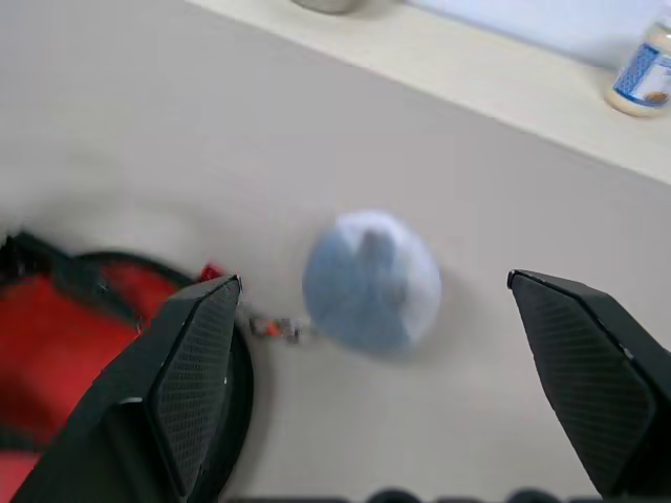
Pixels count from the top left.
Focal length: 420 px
- camera to the spot at pixel <636, 103> distance pls
Answer in millimetres.
- 462 mm.
- How much more remote from the camera is the spot at pixel <268, 460> than the spot at pixel <548, 375>? Answer in millimetres.
- 116 mm.
- How far does the spot at pixel <559, 345> lie from the point of view of this shot? Answer in millimetres.
- 83 mm.
- How far apart are the spot at pixel <197, 315> and the spot at pixel <548, 375> in real space, point to point? Answer in millimetres.
- 74 mm.
- How far is the spot at pixel <211, 314> from the spot at pixel <559, 345>? Answer in millimetres.
- 71 mm.
- Report the point-to-point distance between the spot at pixel <636, 103> and the spot at pixel <268, 460>. Answer in millimetres.
- 534 mm.
- Is distance camera to the spot at pixel <211, 314> smaller than 40 mm?
- No.
